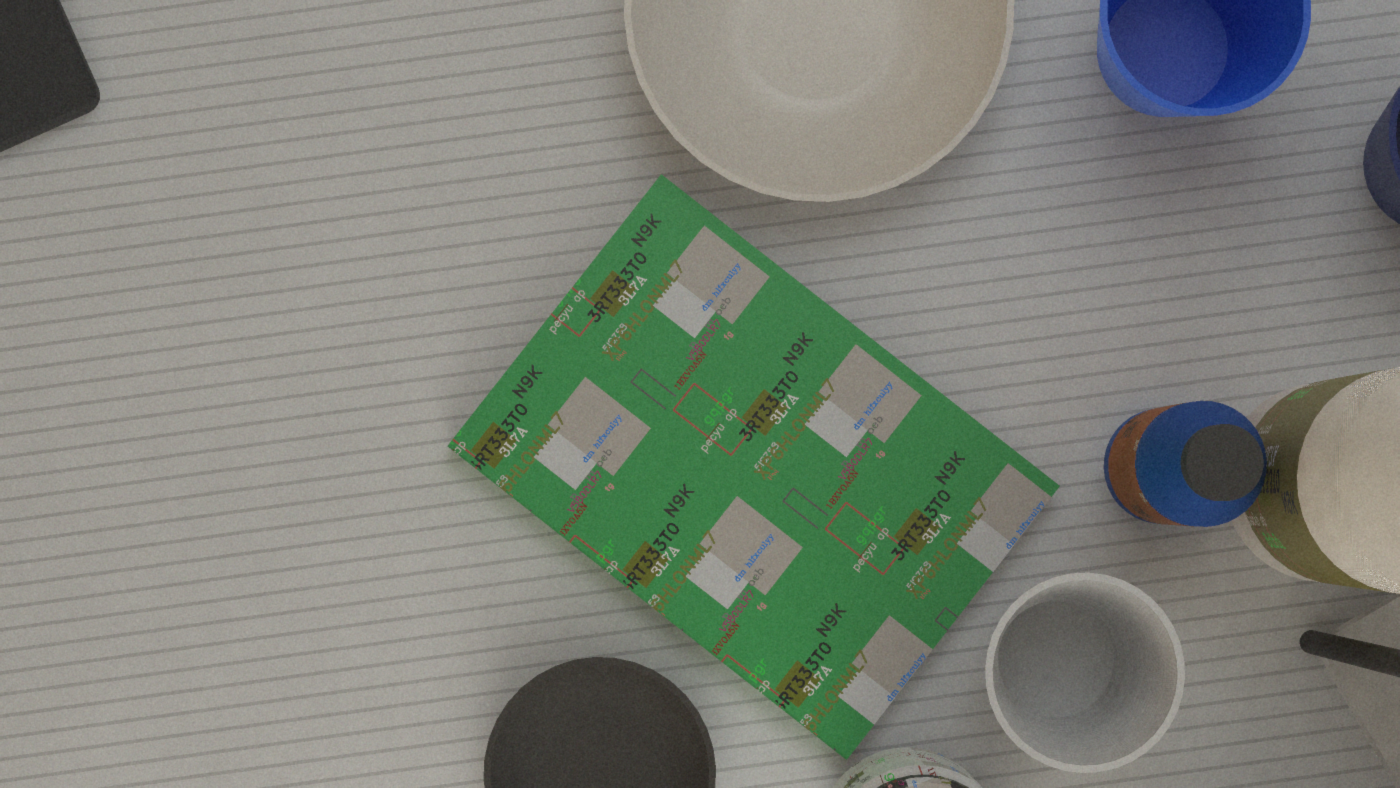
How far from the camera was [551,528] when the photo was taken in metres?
1.256

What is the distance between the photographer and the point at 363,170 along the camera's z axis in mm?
1262

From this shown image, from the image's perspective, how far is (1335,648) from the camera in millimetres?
1184

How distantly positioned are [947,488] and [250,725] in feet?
1.059

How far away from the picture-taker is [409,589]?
1.255m

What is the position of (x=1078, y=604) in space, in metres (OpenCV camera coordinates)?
(0.166, 0.092, 1.247)

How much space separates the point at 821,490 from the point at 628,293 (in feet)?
0.394

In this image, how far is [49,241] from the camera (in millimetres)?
1260

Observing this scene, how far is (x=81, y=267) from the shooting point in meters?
1.260

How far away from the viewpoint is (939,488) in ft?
4.069

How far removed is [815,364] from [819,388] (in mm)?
11

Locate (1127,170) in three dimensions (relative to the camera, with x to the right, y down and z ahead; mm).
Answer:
(189, -99, 1262)

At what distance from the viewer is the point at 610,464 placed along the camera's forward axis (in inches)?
48.84

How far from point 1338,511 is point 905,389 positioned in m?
0.253
